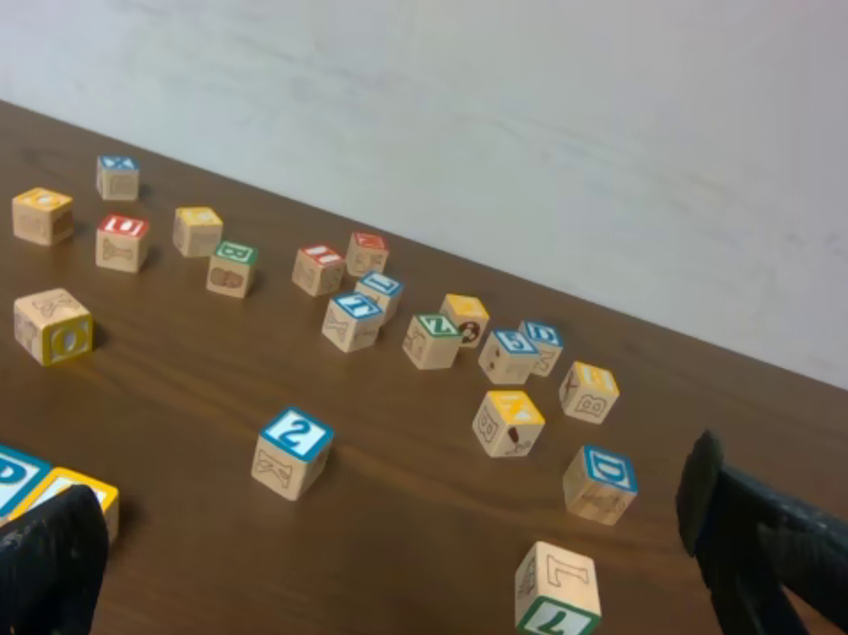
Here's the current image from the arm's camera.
- Euclidean distance to the blue-edged cube located at (601, 483) from fingertips: 27.3 centimeters
- the yellow-faced cube located at (53, 321) sideways distance from gripper: left 18.2 centimeters
- forward reach from the jaw tips to the yellow-faced cube located at (53, 321): 21.4 centimeters
